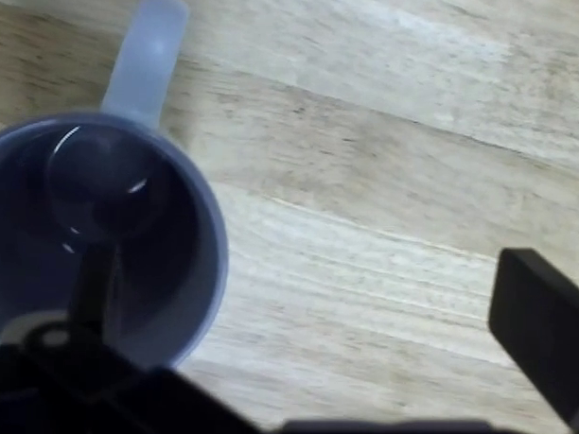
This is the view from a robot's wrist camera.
Estimate the distance that separates the surface at (246,20) and the surface at (359,331). 6.2 inches
quick q: the surface at (423,390) under 20 inches from the cam? yes
need distance the surface at (394,173) to the surface at (409,153) 0.4 inches
Can you tell me which is farther away, the surface at (246,20) or the surface at (359,331)? the surface at (359,331)
If I drew a straight line from the surface at (187,338) to the surface at (105,139), how long would it be? 4.9 inches
Give the depth of the surface at (187,338) relative to the camera. 8.1 inches
What is the depth value of the surface at (394,173)? 13.1 inches
